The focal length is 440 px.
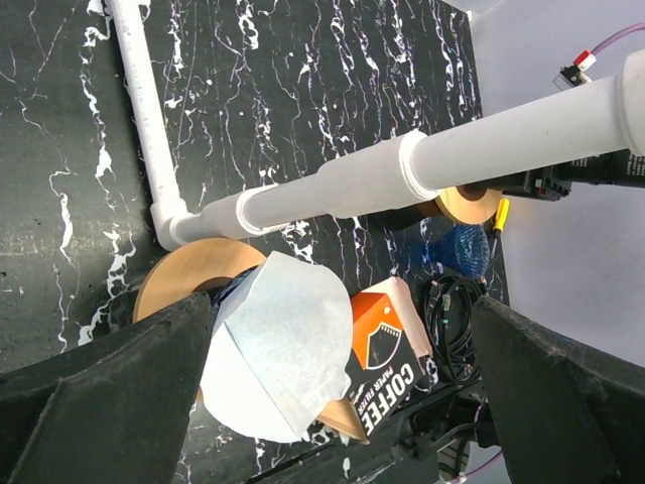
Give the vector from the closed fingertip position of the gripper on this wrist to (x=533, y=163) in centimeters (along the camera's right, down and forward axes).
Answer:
(7.5, -4.9, 1.4)

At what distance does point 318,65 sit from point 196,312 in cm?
55.4

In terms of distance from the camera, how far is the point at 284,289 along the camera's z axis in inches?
10.02

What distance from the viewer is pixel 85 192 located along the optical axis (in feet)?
1.354

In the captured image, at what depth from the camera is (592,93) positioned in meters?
0.138

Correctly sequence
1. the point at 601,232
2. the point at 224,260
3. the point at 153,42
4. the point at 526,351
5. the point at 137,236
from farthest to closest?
the point at 601,232
the point at 153,42
the point at 137,236
the point at 224,260
the point at 526,351

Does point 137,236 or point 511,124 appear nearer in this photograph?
point 511,124

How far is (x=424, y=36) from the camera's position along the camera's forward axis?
783mm

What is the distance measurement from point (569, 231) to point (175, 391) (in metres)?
0.848

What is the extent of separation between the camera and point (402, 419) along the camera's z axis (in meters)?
0.636

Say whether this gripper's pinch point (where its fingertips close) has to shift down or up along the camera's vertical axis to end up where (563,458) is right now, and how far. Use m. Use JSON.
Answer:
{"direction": "down", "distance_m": 0.023}

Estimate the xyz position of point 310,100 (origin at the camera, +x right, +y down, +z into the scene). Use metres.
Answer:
(-0.015, -0.193, 0.597)

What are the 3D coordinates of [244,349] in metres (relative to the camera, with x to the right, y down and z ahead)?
(-0.042, 0.059, 0.239)

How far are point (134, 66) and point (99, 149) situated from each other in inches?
3.46

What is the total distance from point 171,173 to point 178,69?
0.129 meters

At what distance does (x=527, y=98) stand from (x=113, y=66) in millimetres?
743

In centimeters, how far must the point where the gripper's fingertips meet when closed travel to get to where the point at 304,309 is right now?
11.9

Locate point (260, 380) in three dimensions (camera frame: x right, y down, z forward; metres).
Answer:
(-0.035, 0.078, 0.247)

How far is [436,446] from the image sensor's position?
0.659 m

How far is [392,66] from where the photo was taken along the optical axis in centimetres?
71.7

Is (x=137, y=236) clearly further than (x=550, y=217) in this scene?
No

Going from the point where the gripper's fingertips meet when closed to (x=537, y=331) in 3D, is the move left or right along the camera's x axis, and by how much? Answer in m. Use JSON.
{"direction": "right", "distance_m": 0.045}

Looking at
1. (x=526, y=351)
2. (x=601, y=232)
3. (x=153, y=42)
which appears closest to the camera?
(x=526, y=351)

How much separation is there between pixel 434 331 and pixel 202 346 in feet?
1.949

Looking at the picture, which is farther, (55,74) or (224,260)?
(55,74)

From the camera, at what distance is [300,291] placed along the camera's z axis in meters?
0.262

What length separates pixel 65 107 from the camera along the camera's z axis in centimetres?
41.0
